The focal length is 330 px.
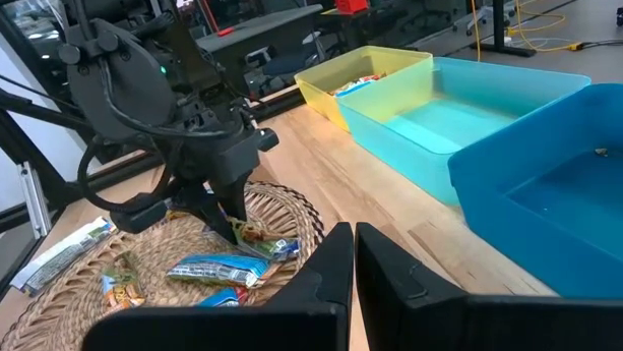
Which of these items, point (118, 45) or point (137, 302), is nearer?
point (118, 45)

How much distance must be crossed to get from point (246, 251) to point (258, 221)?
0.193 feet

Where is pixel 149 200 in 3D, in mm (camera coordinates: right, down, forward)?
(-142, 22, 302)

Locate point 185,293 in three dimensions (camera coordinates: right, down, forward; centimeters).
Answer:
(-12.7, 11.9, 34.7)

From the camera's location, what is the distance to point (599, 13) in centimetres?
233.0

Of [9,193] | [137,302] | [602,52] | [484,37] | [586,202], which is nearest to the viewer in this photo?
[586,202]

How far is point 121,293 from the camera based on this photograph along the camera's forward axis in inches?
14.09

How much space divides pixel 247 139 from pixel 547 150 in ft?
0.951

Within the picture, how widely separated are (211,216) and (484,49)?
272.4 centimetres

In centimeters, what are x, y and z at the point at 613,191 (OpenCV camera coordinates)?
(26.2, 1.4, 27.8)

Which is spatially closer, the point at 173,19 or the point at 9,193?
the point at 173,19

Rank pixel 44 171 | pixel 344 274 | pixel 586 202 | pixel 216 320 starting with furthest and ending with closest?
pixel 44 171, pixel 586 202, pixel 344 274, pixel 216 320

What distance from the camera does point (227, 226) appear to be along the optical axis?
1.215 feet

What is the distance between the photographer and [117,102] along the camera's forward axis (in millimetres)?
248

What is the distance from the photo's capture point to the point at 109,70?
0.240m

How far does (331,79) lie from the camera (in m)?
0.716

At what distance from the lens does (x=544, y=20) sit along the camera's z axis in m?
2.589

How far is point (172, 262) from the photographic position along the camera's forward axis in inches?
15.79

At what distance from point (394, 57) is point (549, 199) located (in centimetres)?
40.6

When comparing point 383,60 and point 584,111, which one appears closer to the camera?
point 584,111

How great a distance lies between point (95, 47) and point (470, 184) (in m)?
0.295

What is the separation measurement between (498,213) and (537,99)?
213 mm

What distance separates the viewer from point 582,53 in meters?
2.023
